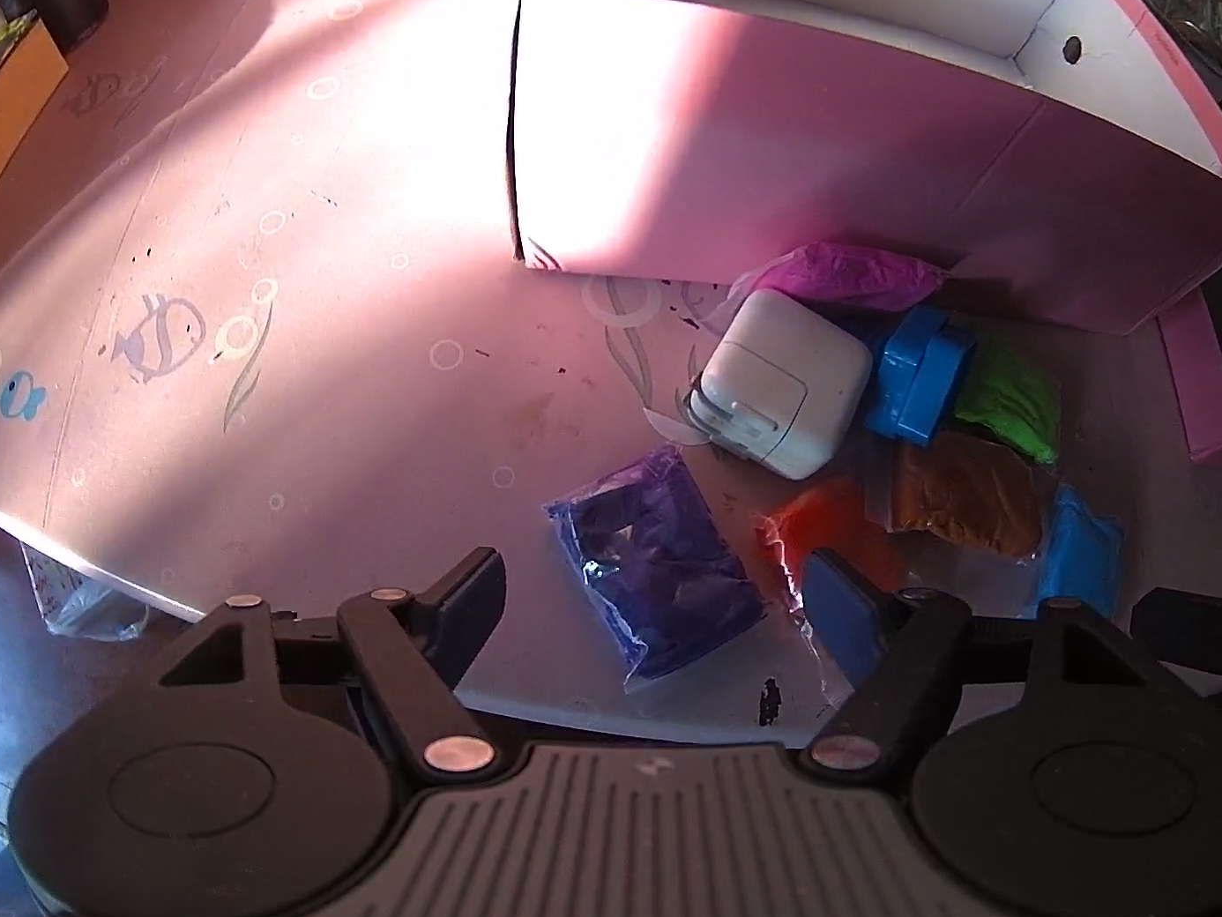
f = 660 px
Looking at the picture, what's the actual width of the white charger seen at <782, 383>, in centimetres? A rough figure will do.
Approx. 4 cm

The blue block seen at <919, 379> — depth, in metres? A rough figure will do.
Approx. 0.19 m

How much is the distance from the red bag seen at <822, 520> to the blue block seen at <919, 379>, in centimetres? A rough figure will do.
Approx. 5 cm

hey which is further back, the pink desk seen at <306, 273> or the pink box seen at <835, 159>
The pink desk

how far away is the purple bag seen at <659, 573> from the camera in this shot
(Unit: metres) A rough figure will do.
Approx. 0.17 m

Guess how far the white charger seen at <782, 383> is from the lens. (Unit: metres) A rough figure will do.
Approx. 0.18 m

